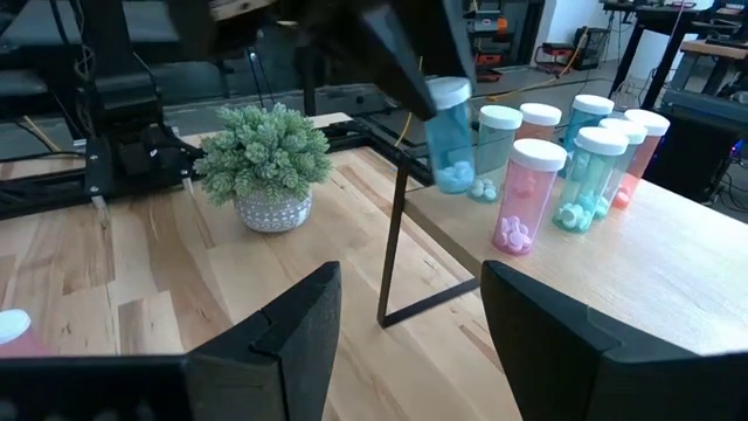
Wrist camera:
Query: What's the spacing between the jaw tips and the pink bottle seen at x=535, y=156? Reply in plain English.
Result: Distance is 105 mm.
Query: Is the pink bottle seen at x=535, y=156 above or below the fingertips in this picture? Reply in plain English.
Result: The pink bottle seen at x=535, y=156 appears above the fingertips in the picture.
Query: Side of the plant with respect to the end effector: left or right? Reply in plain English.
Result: left
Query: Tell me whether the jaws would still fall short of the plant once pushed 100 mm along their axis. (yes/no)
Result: yes
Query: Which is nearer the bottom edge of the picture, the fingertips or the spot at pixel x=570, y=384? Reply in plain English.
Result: The spot at pixel x=570, y=384 is nearer the bottom of the picture than the fingertips.
